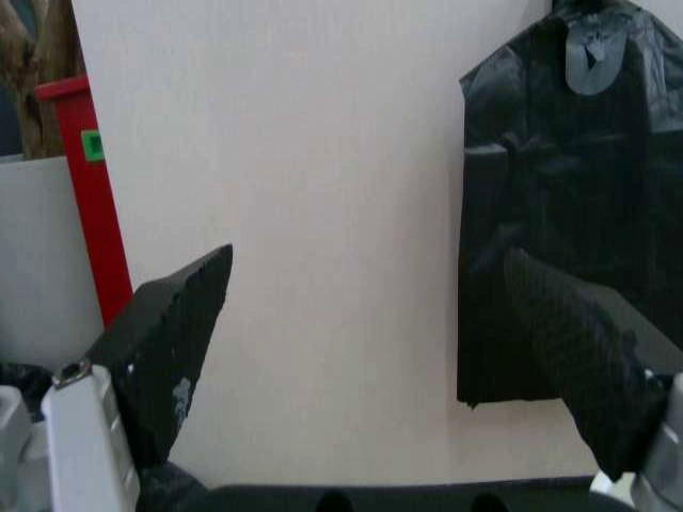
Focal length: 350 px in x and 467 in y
Check if the surface at (134, 165) is closer to camera than the surface at (273, 383). Answer yes or no.
=> Yes
Report the depth value at the surface at (487, 425). Report lengths in cm. A rough figure will do.
=> Measured from the camera, the surface at (487, 425) is 56 centimetres away.
I'd like the distance from the camera to the surface at (216, 62). Report lengths in cm. A rough figure will do.
=> The image puts the surface at (216, 62) at a depth of 43 centimetres.
does the surface at (337, 398) sit closer to the lens than the surface at (658, 420) does
Answer yes or no.
=> No
how far is the surface at (134, 165) from the surface at (273, 383) in real life
Report lengths in cm. A rough figure will do.
=> distance from the surface at (273, 383) to the surface at (134, 165) is roughly 31 centimetres
Estimate the real-world distance between the surface at (337, 398) and the surface at (487, 425). Report lengths in cm. A rough figure will do.
=> distance from the surface at (337, 398) to the surface at (487, 425) is roughly 25 centimetres
Between the surface at (658, 420) and the surface at (305, 276), how far is it, in cm? A rough figure will do.
=> distance from the surface at (305, 276) to the surface at (658, 420) is roughly 44 centimetres
